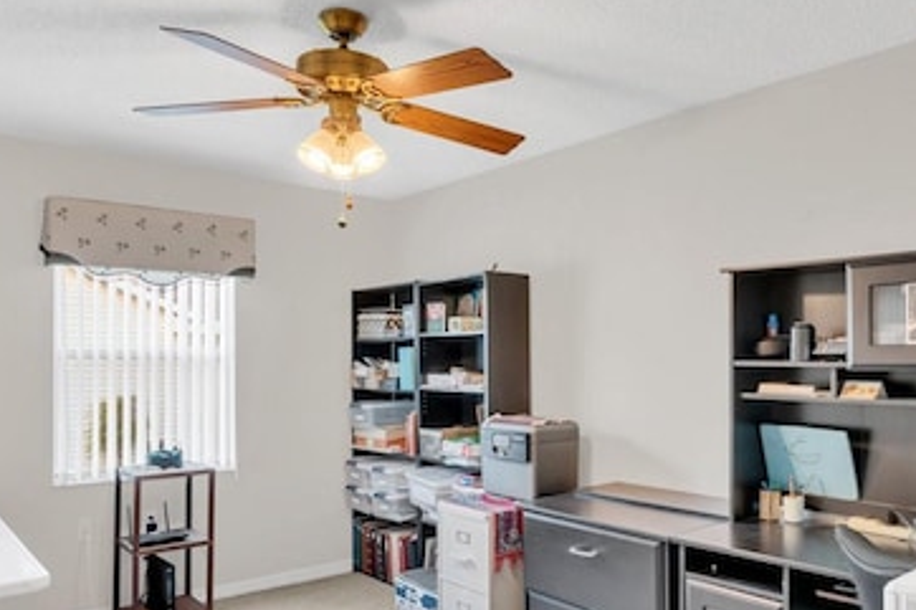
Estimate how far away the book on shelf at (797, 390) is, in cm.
280.5
